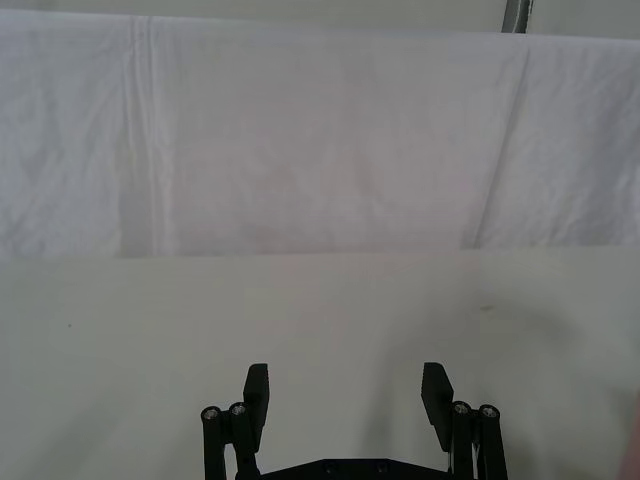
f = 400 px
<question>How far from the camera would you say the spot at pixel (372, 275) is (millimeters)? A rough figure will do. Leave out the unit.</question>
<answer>512</answer>
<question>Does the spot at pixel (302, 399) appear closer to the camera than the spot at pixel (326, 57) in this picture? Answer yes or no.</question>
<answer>yes</answer>
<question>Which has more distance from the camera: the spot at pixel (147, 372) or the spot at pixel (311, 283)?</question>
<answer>spot at pixel (311, 283)</answer>
